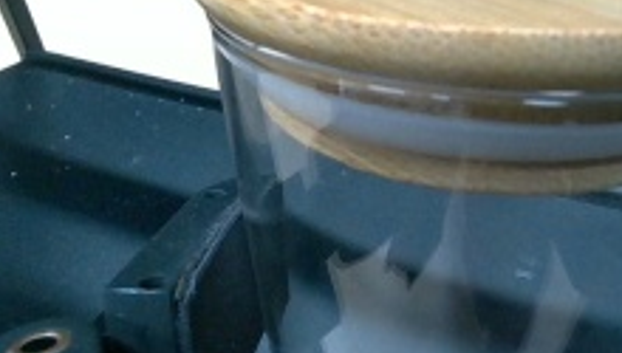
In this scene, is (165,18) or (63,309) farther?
(165,18)

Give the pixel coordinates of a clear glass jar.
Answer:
(482, 312)

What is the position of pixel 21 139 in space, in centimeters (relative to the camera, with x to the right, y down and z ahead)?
(-12.5, -1.6, 29.4)

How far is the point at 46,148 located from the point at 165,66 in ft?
0.366

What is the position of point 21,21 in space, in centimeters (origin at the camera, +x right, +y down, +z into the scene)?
(-15.0, -8.2, 35.3)

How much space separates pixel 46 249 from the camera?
0.230 metres

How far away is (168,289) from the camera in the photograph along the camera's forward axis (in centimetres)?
6.9

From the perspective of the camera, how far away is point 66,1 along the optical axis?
19.24 inches

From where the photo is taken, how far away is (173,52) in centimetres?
39.6

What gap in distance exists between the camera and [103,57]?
39.8 cm

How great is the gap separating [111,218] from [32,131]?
8.7cm

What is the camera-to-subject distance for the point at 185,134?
28.4 centimetres

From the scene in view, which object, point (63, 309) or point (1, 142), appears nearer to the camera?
point (63, 309)

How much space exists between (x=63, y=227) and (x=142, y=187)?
0.102 ft

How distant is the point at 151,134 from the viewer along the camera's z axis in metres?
0.287

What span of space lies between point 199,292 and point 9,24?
32.9cm

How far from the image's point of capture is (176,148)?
275 mm
